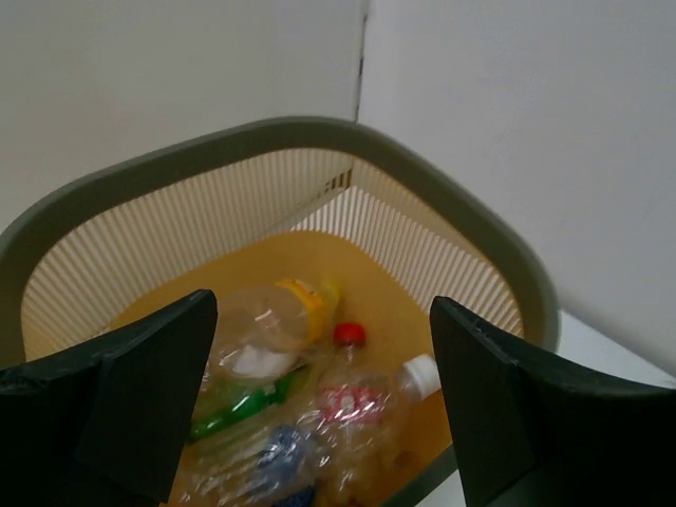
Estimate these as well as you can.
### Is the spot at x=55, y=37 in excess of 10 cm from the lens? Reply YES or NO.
YES

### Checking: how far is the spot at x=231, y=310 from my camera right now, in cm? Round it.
39 cm

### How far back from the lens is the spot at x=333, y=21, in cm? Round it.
53 cm

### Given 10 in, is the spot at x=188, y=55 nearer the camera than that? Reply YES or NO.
NO

